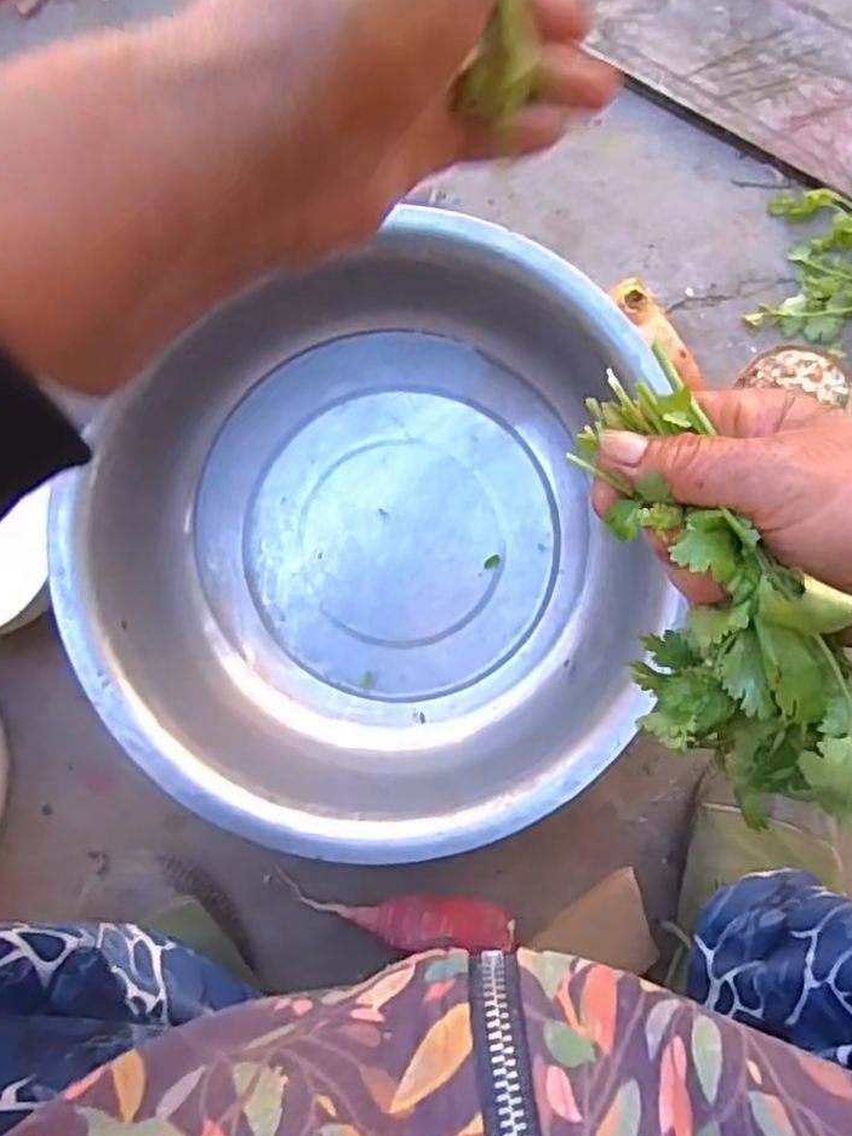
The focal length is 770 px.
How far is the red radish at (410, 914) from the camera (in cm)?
47.7
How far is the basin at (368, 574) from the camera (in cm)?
45.9
